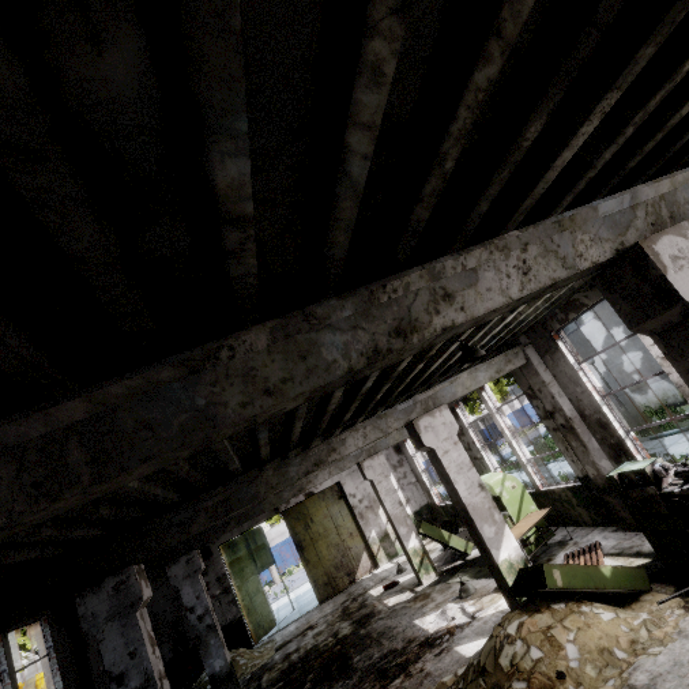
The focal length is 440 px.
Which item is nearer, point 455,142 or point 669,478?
point 455,142

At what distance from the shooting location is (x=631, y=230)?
323 centimetres

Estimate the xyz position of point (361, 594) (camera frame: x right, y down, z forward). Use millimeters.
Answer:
(665, 8946, 16058)

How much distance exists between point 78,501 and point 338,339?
59.9 inches

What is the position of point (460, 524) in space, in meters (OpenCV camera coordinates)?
(4.69, 7.16, 17.46)

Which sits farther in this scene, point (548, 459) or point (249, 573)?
point (548, 459)

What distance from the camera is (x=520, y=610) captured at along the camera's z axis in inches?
258

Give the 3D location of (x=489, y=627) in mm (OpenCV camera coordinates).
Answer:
(2743, 5280, 8251)

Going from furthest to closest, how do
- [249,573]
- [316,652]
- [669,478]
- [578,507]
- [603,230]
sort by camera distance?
[249,573]
[316,652]
[578,507]
[669,478]
[603,230]

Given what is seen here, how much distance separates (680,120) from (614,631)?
618 centimetres

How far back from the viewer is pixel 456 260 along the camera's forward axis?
107 inches

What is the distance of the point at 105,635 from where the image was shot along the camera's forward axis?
6744mm

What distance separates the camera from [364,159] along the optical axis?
1.78 metres

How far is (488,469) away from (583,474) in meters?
4.18

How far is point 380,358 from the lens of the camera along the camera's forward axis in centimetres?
258

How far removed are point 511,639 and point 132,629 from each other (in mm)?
5507

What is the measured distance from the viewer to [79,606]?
6.83 meters

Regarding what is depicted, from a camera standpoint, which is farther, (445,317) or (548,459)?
(548,459)

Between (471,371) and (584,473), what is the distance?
11.9ft

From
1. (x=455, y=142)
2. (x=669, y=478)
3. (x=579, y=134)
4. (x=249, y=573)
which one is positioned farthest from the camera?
(x=249, y=573)

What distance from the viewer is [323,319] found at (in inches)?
97.3

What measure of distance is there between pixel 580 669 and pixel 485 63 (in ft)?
22.5

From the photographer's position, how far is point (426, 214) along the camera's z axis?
96.8 inches
